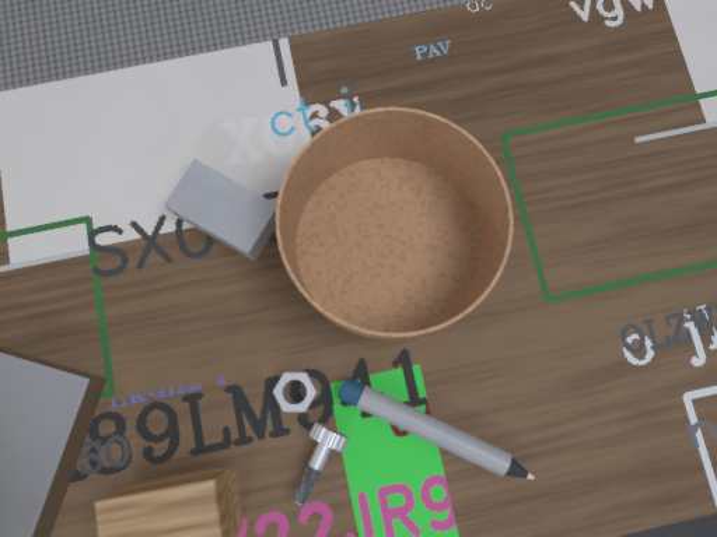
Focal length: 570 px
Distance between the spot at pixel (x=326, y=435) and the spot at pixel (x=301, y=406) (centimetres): 2 cm
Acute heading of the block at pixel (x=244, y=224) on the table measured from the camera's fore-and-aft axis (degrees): 62°
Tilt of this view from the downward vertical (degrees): 10°
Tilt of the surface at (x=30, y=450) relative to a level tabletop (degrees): 0°
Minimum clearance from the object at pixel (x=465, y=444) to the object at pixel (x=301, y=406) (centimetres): 1 cm
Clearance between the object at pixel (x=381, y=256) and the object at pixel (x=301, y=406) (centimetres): 3 cm
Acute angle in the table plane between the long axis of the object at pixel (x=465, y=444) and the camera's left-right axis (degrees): 25°
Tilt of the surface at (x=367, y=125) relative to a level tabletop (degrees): 89°
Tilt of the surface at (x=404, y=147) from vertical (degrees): 3°
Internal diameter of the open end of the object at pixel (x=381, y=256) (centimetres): 10 cm
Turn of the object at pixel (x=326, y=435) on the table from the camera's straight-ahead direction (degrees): 23°
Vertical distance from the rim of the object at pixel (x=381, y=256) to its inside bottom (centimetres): 5 cm
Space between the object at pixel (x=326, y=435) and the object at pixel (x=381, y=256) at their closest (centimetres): 5 cm
